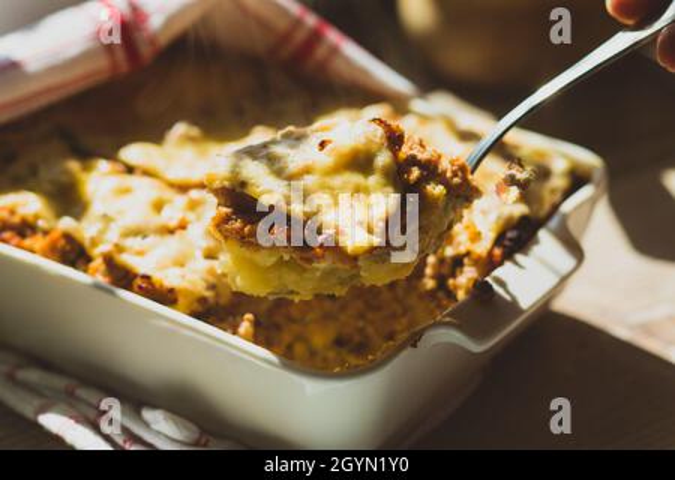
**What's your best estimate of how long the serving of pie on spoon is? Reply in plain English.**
In real life, the serving of pie on spoon is about 9.5 cm long.

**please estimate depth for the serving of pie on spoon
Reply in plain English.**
The serving of pie on spoon appears at a camera distance of 51.4 cm.

